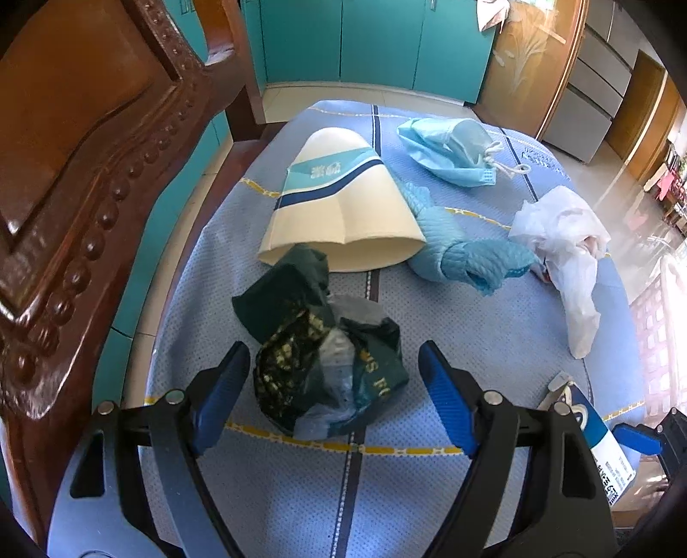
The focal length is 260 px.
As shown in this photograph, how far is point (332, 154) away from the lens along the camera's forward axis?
150 millimetres

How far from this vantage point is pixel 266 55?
3.400 feet

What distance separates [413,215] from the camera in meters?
0.147

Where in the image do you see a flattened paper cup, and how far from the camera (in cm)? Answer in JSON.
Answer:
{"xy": [343, 206], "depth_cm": 13.7}

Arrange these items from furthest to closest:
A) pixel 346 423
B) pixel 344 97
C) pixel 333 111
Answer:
1. pixel 344 97
2. pixel 333 111
3. pixel 346 423

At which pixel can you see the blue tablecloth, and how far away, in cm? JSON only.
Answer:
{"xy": [493, 343], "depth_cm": 13.0}

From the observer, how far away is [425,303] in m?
0.144

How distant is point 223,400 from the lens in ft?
0.267

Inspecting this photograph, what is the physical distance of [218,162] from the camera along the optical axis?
0.854 metres

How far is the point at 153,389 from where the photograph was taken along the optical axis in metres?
0.096

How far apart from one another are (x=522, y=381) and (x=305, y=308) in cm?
13.3

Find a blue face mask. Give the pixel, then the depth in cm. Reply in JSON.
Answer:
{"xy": [451, 150], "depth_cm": 17.3}

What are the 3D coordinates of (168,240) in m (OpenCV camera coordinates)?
(-0.485, -0.107, 0.669)

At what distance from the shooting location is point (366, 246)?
131 mm

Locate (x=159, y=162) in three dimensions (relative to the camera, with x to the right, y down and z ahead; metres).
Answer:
(-0.086, -0.057, 0.101)

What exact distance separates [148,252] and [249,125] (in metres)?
0.537

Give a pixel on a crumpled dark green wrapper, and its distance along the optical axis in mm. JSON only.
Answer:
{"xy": [322, 365], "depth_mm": 87}

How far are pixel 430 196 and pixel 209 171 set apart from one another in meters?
0.898

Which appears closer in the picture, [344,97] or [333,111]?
[333,111]

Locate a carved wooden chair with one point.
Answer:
[86, 171]

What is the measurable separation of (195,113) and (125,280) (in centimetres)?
10.8

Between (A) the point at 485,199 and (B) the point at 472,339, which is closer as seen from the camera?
(B) the point at 472,339
